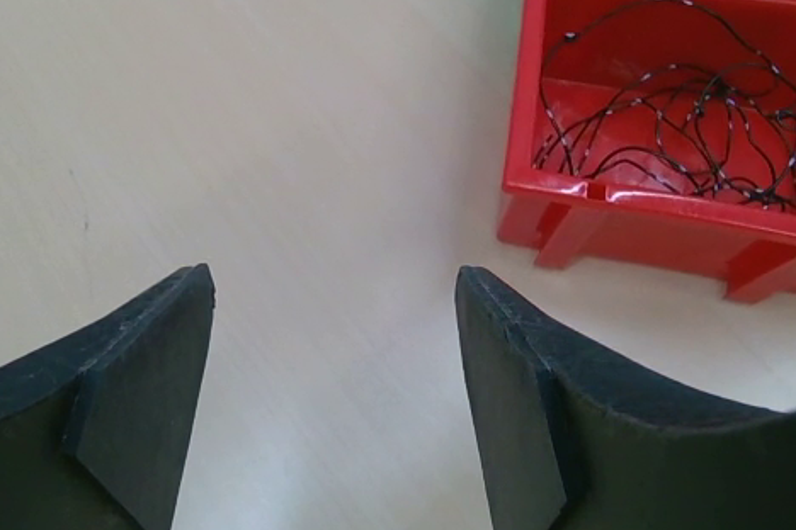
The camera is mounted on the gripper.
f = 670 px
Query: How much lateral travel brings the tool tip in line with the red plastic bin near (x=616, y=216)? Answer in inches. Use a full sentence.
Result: The TCP must translate sideways to align with the red plastic bin near (x=616, y=216), by 4.3 inches right.
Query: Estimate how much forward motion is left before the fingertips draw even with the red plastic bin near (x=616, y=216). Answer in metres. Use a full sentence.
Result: Only counting the approach direction, the red plastic bin near (x=616, y=216) is forward of the fingertip plane by 0.083 metres.
